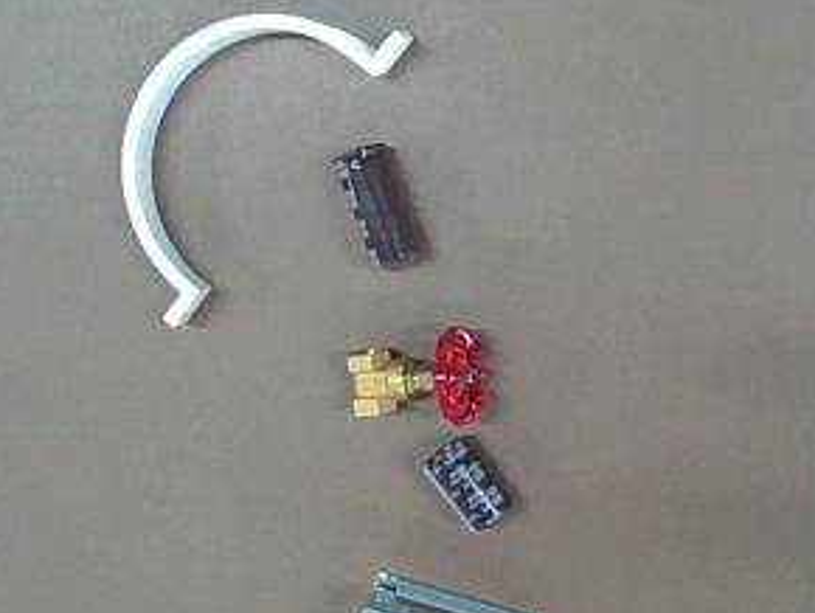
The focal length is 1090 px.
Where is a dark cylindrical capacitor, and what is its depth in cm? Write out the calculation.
Location: (366, 175)
Opposite edges: (359, 147), (403, 262)
Span in pixels = sqrt((403 - 359)^2 + (262 - 147)^2) = 123 px
Real span: about 6.4 cm
Depth = focal length * real span / span in pixels = 1090 * 6.4 / 123 = 56.7 cm
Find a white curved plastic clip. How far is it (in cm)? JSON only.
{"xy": [198, 49], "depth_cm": 56.7}
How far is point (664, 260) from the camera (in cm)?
59.4
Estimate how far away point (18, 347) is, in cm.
61.2
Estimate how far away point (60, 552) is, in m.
0.630
